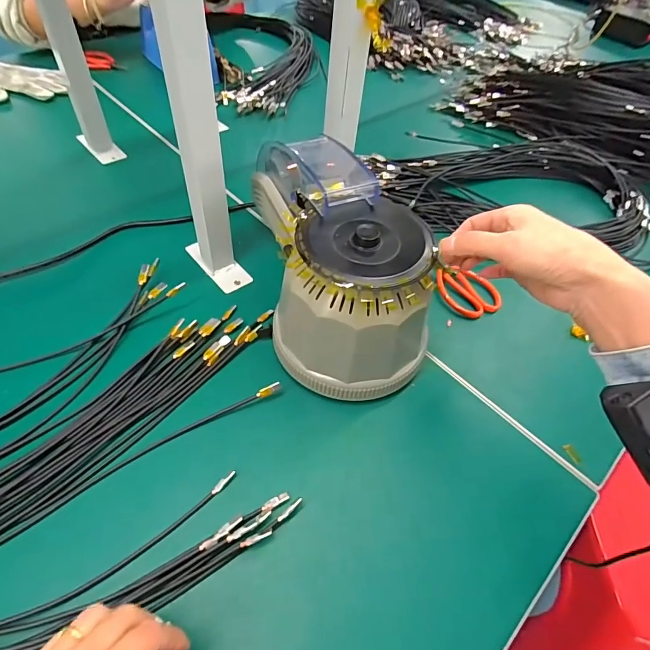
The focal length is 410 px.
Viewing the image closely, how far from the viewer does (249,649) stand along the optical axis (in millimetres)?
290

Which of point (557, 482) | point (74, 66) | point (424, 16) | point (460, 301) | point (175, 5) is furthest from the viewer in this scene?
point (424, 16)

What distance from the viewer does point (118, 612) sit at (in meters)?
0.244

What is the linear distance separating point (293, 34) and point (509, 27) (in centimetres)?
67.9

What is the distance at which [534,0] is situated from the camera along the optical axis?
5.310 ft

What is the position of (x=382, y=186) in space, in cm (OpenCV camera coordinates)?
(8.8, -21.4, 64.1)

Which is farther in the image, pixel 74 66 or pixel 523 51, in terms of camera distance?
pixel 523 51

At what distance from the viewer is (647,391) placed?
24.2cm

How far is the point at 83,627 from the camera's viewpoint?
0.234 m

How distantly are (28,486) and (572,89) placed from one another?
1.009m

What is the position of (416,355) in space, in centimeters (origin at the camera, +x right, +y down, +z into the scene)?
(9.0, 3.0, 40.8)

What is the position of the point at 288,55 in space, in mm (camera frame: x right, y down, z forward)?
(-83, -605, 927)

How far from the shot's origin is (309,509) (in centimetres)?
34.6

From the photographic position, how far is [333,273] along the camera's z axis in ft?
1.048

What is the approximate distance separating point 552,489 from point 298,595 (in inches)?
9.37

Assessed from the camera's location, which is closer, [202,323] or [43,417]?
[43,417]

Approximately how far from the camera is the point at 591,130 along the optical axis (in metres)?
0.757

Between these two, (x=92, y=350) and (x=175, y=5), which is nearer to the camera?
(x=175, y=5)

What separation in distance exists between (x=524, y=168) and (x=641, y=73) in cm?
47.4

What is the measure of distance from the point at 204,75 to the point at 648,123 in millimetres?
755

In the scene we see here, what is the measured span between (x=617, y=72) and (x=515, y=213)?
927 millimetres

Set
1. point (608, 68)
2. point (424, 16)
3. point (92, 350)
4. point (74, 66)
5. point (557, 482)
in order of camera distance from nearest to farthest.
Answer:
point (557, 482), point (92, 350), point (74, 66), point (608, 68), point (424, 16)

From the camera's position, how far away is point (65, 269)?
0.520 m
